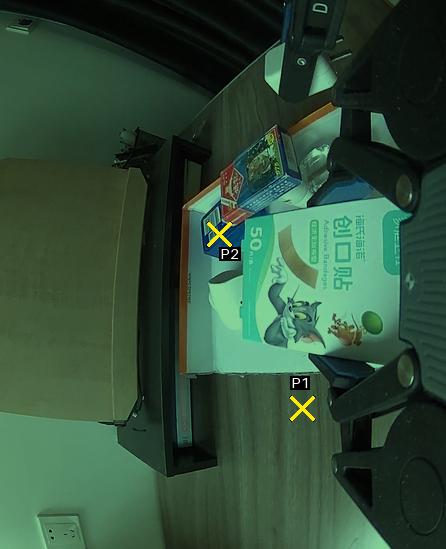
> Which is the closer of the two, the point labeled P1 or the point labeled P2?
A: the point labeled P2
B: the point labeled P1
B
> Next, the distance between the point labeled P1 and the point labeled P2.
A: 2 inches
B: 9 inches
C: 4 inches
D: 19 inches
B
